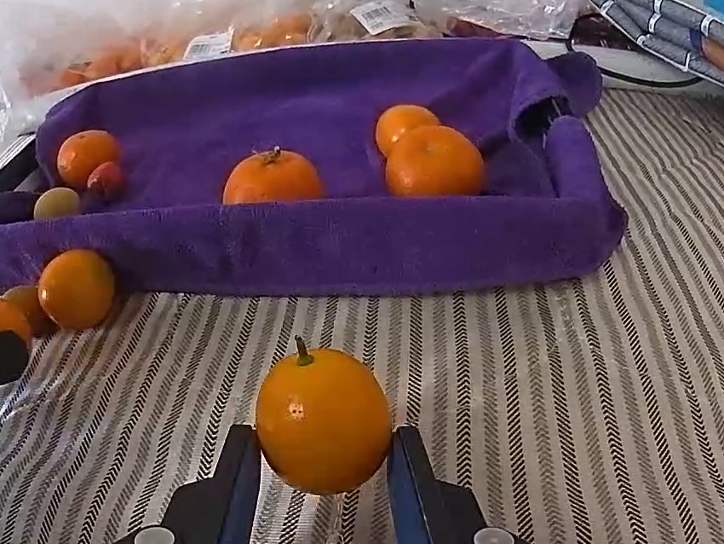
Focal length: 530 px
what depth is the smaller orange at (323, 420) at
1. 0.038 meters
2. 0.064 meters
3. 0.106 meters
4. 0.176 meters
3.
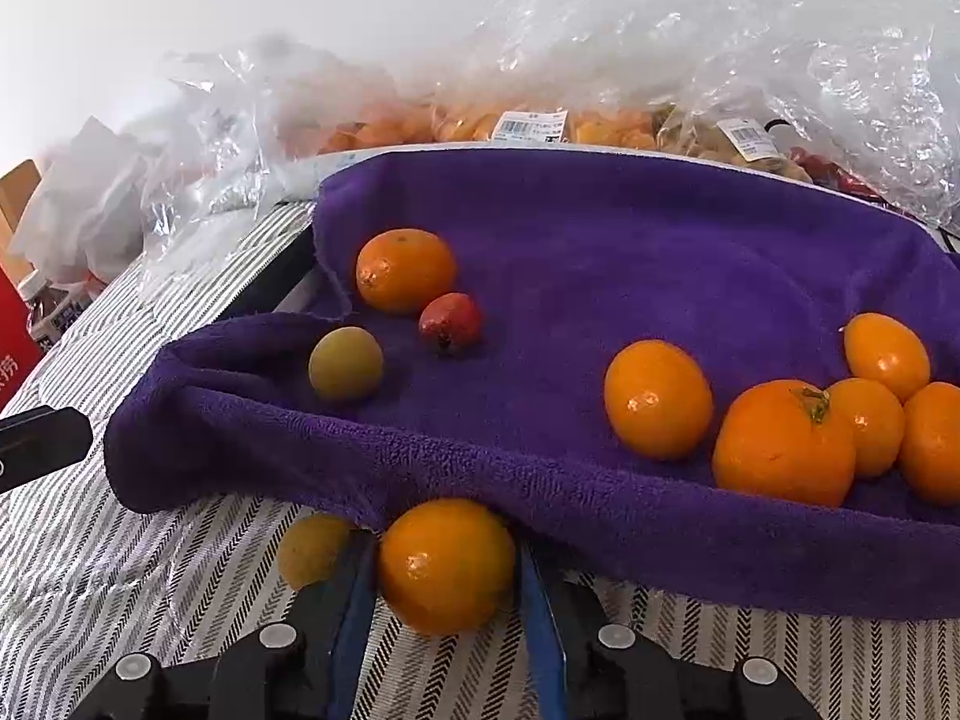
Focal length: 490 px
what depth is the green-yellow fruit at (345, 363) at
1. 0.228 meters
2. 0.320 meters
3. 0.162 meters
3.
